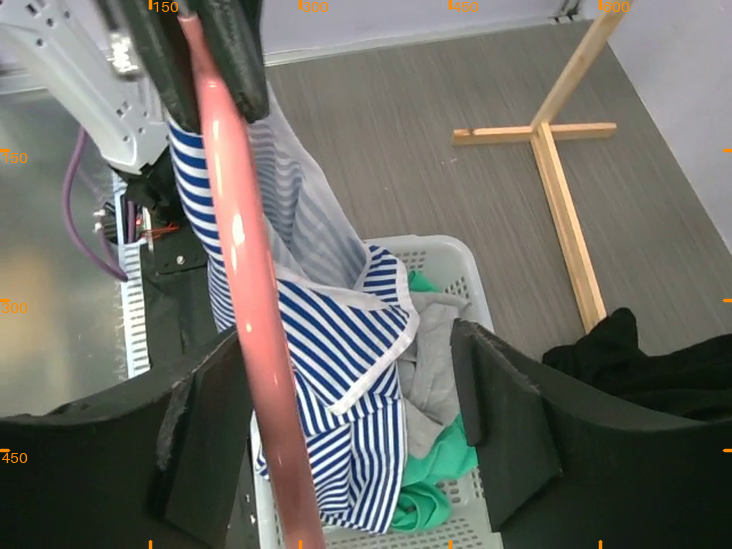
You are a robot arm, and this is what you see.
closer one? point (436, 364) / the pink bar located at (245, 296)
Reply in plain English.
The pink bar located at (245, 296) is closest.

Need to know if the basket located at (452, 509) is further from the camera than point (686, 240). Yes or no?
no

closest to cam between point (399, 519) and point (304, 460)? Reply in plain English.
Point (304, 460) is nearer.

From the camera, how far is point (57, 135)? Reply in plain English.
Close to 662 millimeters.

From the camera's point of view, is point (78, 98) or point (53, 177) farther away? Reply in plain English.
Looks like point (53, 177).

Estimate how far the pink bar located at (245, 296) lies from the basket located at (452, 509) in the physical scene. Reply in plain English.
493 millimeters or so.

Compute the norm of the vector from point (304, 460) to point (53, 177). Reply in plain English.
roughly 703 millimeters

